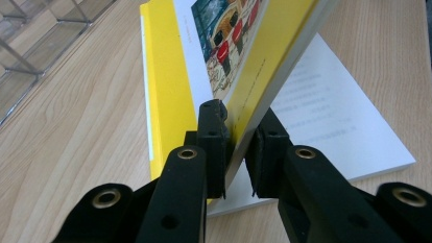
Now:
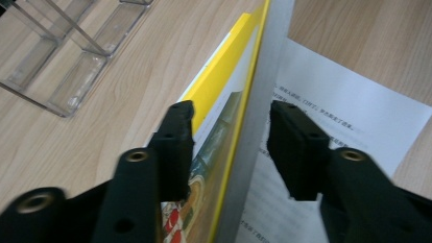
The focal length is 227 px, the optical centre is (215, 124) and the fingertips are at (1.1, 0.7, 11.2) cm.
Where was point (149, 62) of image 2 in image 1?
[91, 78]
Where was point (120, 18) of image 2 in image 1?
[57, 36]
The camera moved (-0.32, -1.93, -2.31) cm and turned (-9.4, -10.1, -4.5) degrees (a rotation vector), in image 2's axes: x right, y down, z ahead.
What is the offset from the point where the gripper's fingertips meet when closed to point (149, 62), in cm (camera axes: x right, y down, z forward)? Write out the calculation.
Same point in image 1: (91, 78)
Lens distortion: small
Corrected for the turn = (91, 78) rotated by (9.4, 10.1, 4.5) degrees = (139, 35)
Disparity in y = 35 - 62 = -27 px
Pixels from centre = 35 - 124 = -89 px
Depth = (focal length · move down - pixels from centre · move ahead) / disparity = (227 · (-1.93) - (-89) · (-2.31)) / (-27) = (-438.11 - 205.59) / (-27) = -643.7 / (-27) = 23.8 cm
Right of the camera = (x - centre x) · depth / focal length = (149 - 215) · 23.8 / 227 = -6.9 cm
Down from the camera = (y - centre y) · depth / focal length = (62 - 124) · 23.8 / 227 = -6.5 cm
Offset = (right, down, depth) - fingertips = (-6.9, -6.5, 23.8) - (1.1, 0.7, 11.2) = (-8.0, -7.2, 12.6) cm
Between the fingers? no
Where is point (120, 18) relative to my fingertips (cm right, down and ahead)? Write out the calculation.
Same point in image 1: (57, 36)
Lens distortion: small
Corrected for the turn = (57, 36) rotated by (9.4, 10.1, 4.5) degrees = (109, -9)
Disparity in y = -9 - 18 = -27 px
Pixels from centre = -9 - 124 = -133 px
Depth = (focal length · move down - pixels from centre · move ahead) / disparity = (227 · (-1.93) - (-133) · (-2.31)) / (-27) = (-438.11 - 307.23) / (-27) = -745.34 / (-27) = 27.6 cm
Right of the camera ≈ -11.7 cm
Down from the camera ≈ -13.1 cm
Offset = (right, down, depth) - fingertips = (-11.7, -13.1, 27.6) - (1.1, 0.7, 11.2) = (-12.8, -13.8, 16.4) cm
Between the fingers? no
